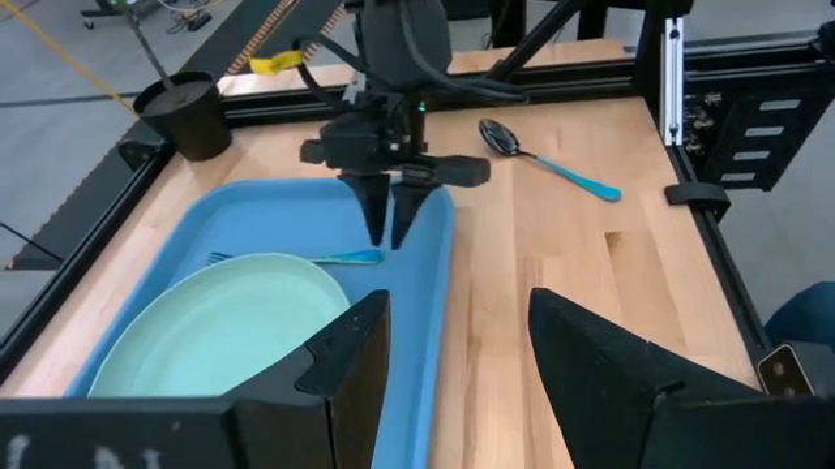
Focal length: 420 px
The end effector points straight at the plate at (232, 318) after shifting 21.0 centimetres left and 17.6 centimetres down.
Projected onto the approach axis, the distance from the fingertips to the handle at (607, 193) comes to 36.8 centimetres.
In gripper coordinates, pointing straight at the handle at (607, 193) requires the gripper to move down.
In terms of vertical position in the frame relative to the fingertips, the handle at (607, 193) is further up.
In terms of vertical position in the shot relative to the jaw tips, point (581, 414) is further down.
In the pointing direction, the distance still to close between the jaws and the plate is 29.2 centimetres.
